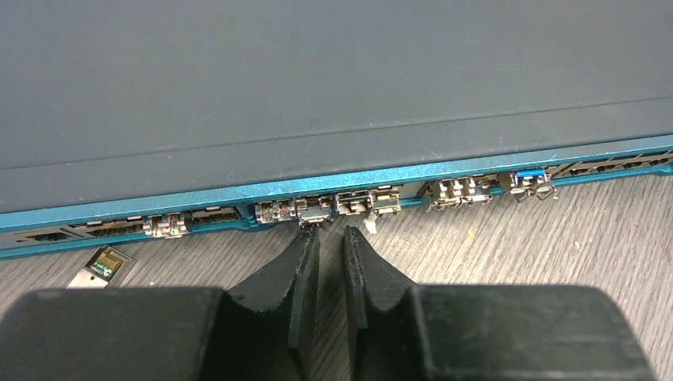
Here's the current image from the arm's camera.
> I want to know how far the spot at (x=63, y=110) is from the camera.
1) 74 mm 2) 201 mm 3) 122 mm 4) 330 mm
3
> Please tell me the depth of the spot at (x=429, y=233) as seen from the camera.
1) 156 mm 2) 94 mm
1
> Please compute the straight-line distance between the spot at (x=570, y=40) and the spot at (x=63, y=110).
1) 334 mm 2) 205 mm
2
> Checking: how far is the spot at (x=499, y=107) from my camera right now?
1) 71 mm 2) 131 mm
2
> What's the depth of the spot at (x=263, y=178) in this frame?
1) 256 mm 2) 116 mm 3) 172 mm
2
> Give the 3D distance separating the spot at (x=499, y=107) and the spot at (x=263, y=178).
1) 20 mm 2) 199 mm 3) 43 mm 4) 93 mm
4
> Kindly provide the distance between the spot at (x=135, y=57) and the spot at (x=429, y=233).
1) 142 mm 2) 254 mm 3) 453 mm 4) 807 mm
1
